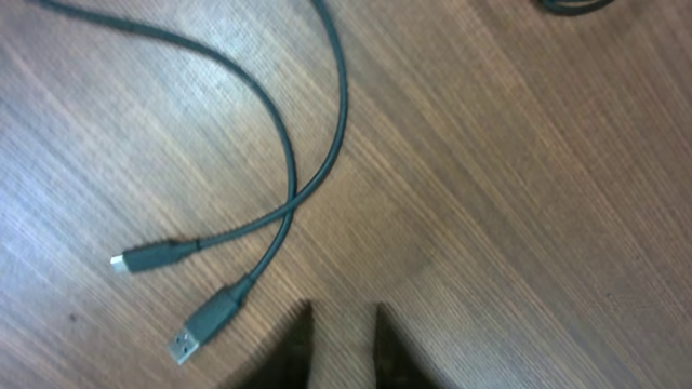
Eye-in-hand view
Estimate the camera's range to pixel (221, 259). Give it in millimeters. 176 millimeters
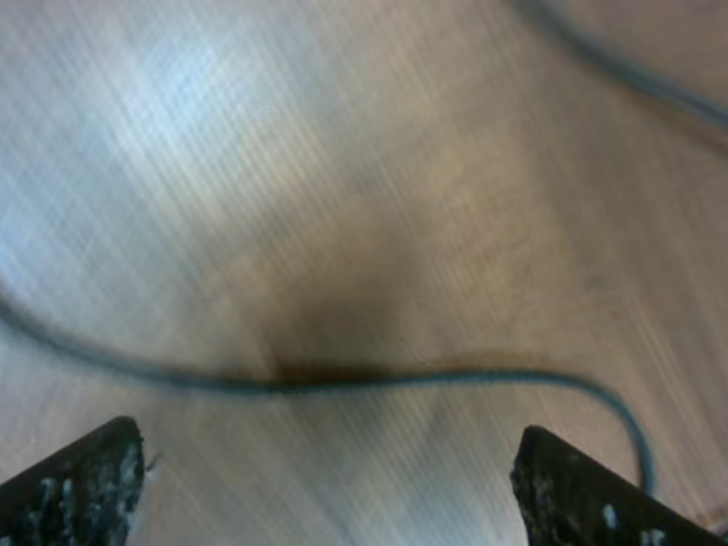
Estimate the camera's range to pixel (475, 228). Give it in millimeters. 156 millimeters
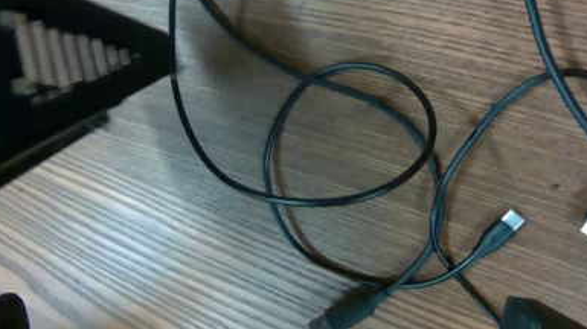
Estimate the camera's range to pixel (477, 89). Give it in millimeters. 236 millimeters
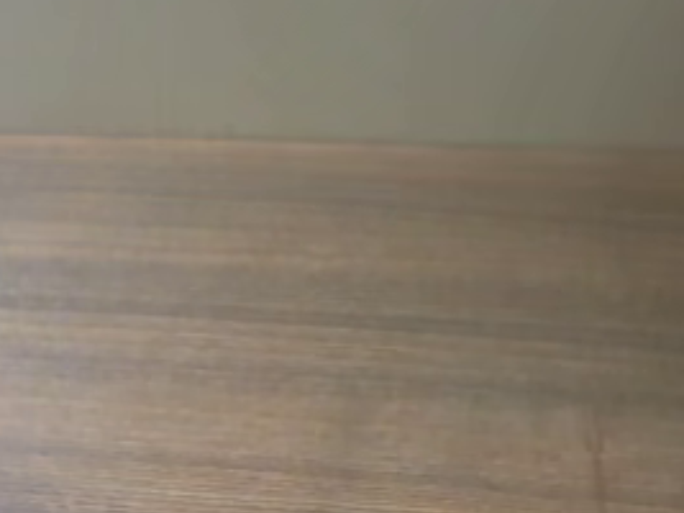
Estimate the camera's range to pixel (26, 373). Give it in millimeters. 412 millimeters
